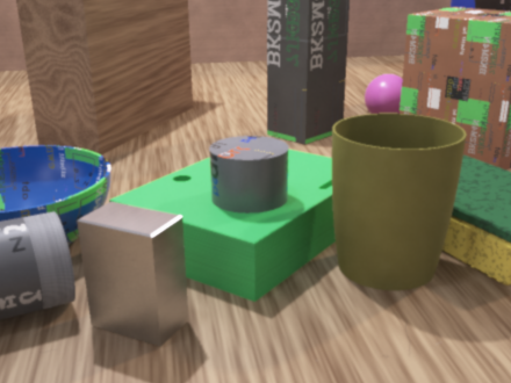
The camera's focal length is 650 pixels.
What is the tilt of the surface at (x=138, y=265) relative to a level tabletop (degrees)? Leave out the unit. 90
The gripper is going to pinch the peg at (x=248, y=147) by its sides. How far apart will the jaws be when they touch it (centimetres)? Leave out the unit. 4.2
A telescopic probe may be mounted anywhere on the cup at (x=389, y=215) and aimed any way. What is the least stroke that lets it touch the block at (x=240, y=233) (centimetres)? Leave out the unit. 0.8
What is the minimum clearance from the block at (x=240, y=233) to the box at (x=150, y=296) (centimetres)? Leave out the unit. 3.2
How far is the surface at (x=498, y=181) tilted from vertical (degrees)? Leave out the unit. 90
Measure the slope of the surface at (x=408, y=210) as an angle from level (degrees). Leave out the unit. 86
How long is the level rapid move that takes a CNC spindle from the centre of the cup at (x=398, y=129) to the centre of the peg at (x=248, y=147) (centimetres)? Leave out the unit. 7.7
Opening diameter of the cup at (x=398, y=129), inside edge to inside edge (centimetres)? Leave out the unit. 6.2
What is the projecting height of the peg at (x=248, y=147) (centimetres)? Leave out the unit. 2.9
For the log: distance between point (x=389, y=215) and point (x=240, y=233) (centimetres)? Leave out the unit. 7.1
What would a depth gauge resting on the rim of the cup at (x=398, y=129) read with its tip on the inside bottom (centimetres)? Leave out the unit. 7.0
